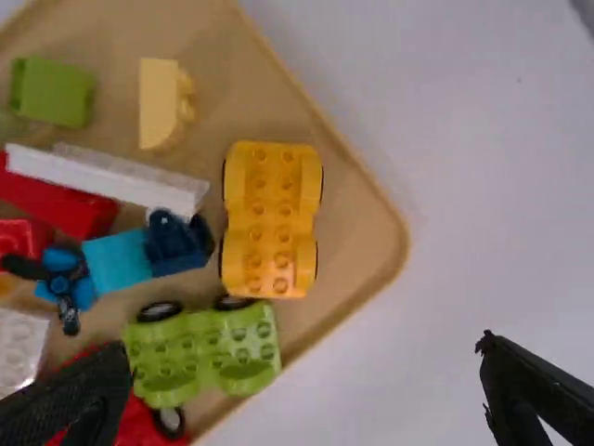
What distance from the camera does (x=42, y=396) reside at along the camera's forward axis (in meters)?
0.065

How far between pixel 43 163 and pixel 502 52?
0.956ft

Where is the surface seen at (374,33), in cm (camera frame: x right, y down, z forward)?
(4.5, -12.6, 23.5)

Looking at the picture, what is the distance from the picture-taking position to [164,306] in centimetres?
23.2

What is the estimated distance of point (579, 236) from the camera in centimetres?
26.9

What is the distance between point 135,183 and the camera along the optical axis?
0.194 metres

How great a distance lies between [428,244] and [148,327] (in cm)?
19.4

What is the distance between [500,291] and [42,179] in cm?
30.9

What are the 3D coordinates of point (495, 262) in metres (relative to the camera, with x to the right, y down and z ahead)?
(0.140, 0.026, 0.266)

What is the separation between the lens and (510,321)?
0.274 metres

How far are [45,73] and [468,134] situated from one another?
10.30 inches

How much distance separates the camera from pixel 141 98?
19.9 cm

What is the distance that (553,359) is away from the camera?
28.2cm

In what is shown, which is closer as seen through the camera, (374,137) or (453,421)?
(374,137)

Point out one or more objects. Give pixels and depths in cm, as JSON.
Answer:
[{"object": "tray", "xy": [357, 243], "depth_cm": 25.1}]

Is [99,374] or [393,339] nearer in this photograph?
[99,374]

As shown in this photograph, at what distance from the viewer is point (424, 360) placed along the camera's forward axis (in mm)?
272

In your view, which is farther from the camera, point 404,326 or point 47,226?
point 404,326
